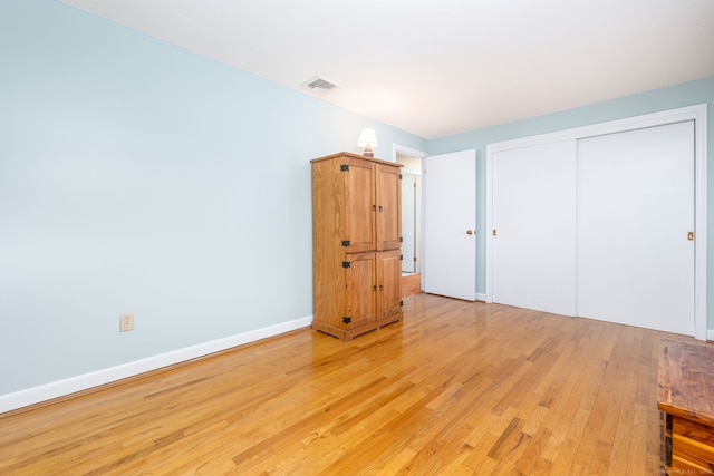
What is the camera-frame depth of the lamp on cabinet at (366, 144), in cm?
340.4
